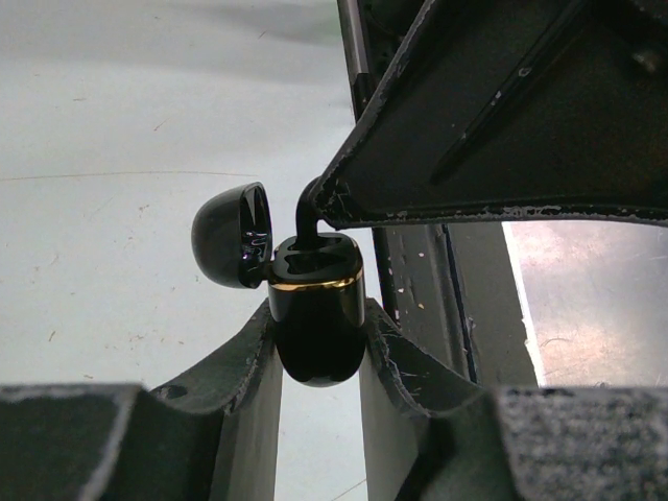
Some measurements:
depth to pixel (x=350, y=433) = 33.3 centimeters.
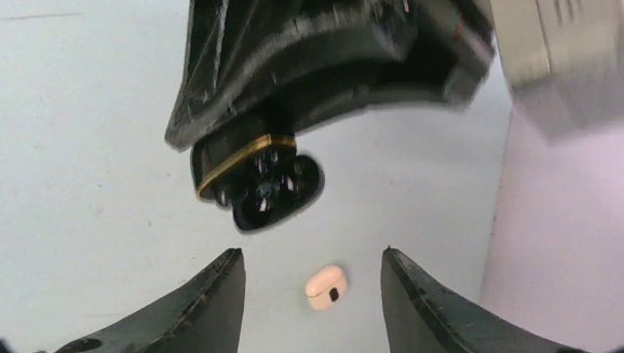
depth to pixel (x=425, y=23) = 13.8 centimeters.
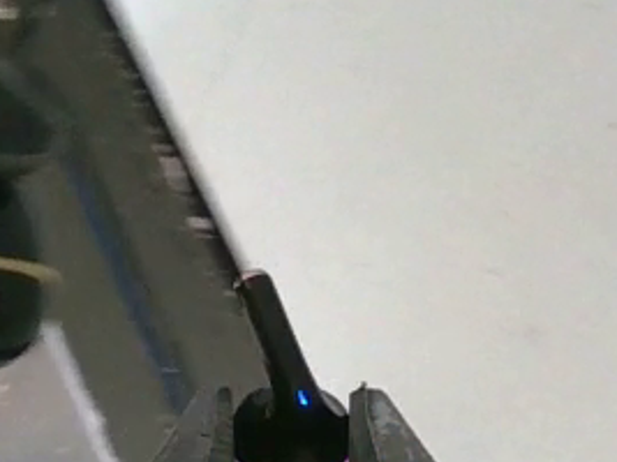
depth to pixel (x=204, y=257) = 40.9 centimeters.
